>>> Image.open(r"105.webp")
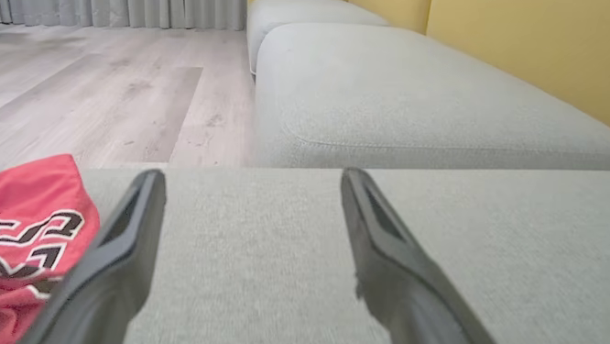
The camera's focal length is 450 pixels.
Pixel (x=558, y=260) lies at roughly 0.328 m from the camera.
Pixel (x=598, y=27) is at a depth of 0.877 m.
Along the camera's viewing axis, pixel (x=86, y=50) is 2.575 m out.
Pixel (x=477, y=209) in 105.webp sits 0.391 m from the camera.
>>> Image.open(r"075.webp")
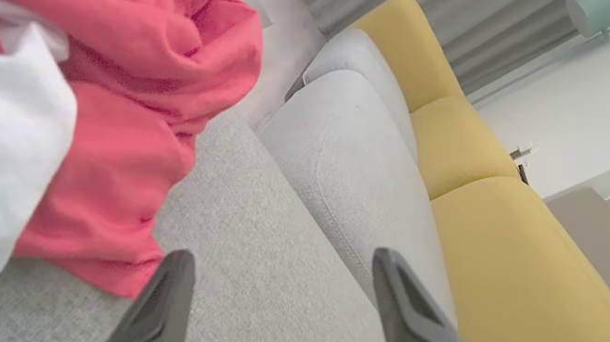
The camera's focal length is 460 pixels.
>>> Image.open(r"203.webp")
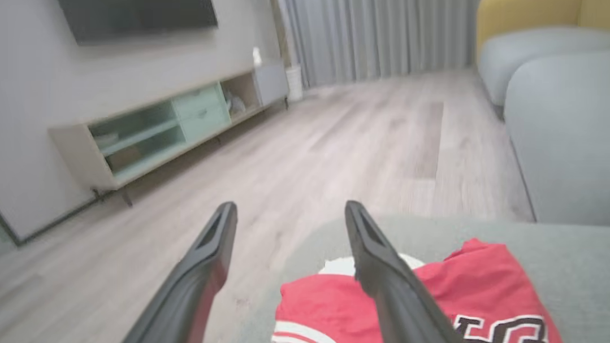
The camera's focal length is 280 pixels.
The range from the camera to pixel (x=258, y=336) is 0.260 m.
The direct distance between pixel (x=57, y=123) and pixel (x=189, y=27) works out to 1.193 m.
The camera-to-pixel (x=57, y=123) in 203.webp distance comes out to 1.448 m.
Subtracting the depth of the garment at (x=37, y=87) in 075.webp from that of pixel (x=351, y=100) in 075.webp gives 1.035 m.
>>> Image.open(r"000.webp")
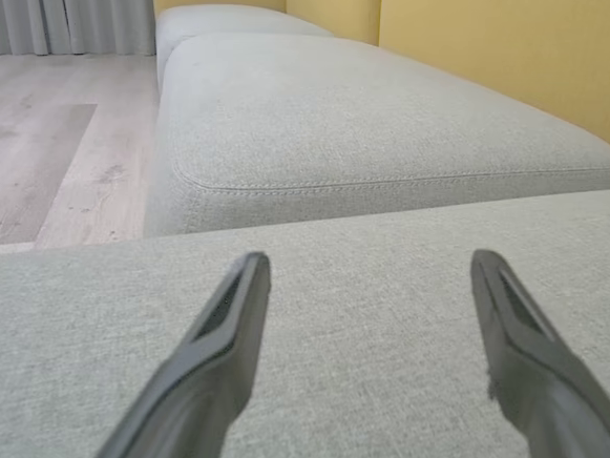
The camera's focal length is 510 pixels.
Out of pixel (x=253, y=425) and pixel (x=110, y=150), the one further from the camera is pixel (x=110, y=150).
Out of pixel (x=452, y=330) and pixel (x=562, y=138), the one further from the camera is pixel (x=562, y=138).
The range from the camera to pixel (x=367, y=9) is 1.539 m.
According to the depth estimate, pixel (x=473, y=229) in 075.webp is 1.418 m from the camera.
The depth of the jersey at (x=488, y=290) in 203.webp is 0.212 m.
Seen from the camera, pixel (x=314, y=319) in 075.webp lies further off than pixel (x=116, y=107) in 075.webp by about 0.153 m.
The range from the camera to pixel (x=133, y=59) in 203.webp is 1.834 m.
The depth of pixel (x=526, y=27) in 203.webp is 2.115 m.
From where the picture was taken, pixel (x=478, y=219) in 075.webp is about 1.449 m away.
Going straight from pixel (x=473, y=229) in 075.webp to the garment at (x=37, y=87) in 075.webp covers 1.441 m.
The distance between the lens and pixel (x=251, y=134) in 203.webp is 2.340 m.
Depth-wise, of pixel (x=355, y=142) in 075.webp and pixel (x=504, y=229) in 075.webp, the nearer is pixel (x=355, y=142) in 075.webp.
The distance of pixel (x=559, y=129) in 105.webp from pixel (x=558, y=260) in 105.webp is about 0.451 m.
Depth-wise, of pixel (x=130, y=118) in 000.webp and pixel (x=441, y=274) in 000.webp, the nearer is pixel (x=441, y=274) in 000.webp.
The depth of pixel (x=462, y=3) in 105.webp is 1.391 m.
